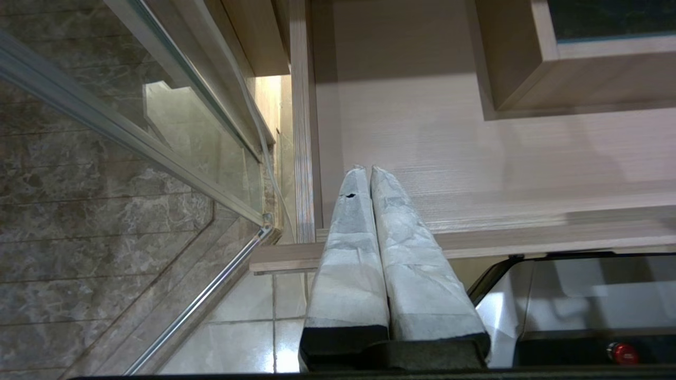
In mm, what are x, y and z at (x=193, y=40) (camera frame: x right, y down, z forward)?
(-158, -173, 372)

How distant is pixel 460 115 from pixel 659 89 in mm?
251

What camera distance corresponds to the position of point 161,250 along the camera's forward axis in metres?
0.643

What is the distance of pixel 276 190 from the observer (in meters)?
0.663

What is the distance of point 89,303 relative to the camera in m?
0.623

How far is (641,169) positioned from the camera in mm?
454

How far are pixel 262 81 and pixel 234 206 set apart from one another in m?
0.229

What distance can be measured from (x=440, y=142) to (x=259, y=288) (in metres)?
0.426

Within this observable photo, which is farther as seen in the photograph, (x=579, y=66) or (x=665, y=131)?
(x=665, y=131)

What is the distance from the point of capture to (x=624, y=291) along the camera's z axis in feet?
1.396

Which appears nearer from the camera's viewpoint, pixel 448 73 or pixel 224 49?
pixel 224 49

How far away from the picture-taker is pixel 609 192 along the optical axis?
448 millimetres

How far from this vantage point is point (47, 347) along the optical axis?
611mm

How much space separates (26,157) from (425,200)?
2.630ft

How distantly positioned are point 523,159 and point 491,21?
0.621 feet

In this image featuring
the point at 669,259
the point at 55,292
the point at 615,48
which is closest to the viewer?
the point at 615,48

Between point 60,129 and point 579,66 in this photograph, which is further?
point 60,129

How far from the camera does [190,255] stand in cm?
64.1

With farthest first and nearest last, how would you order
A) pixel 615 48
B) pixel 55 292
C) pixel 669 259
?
pixel 55 292
pixel 669 259
pixel 615 48

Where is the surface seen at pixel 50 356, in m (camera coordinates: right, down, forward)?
(-0.510, 0.286, 0.607)

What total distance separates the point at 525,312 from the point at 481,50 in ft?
1.191

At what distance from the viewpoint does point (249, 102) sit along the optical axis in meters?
0.521

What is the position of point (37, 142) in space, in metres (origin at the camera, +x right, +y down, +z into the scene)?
(-0.620, -0.113, 0.704)
